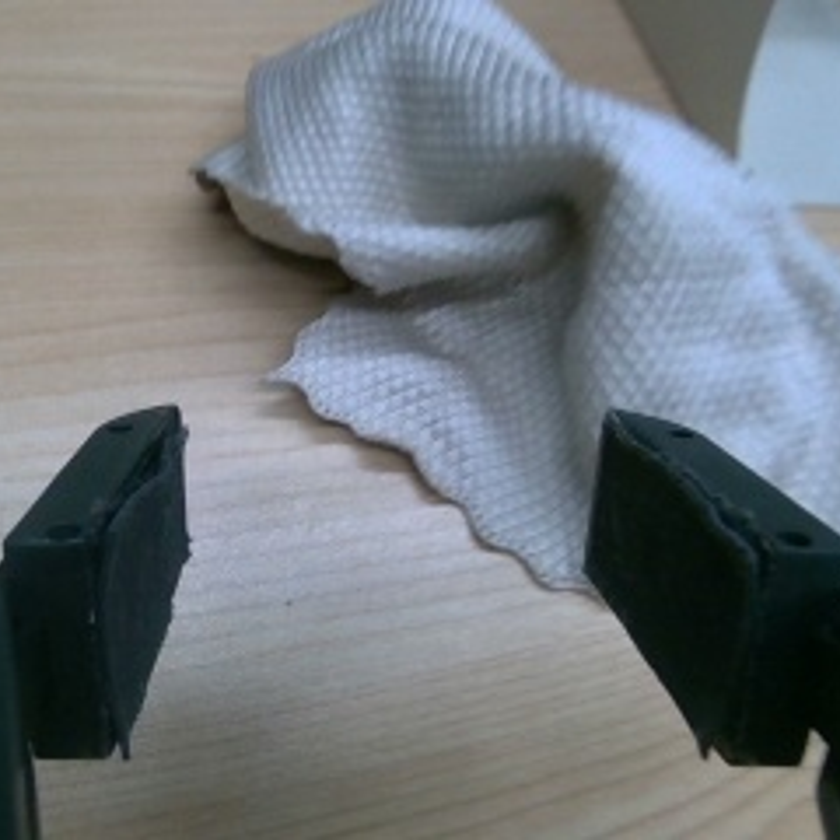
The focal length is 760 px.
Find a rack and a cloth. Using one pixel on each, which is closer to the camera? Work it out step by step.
Rack: at (838, 106), depth ≈ 24.6 cm
Cloth: at (628, 295), depth ≈ 14.2 cm
Comparison: 14.2 < 24.6
Closer: cloth
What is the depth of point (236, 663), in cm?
13.2
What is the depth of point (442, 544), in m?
0.15
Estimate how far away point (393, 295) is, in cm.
17.9
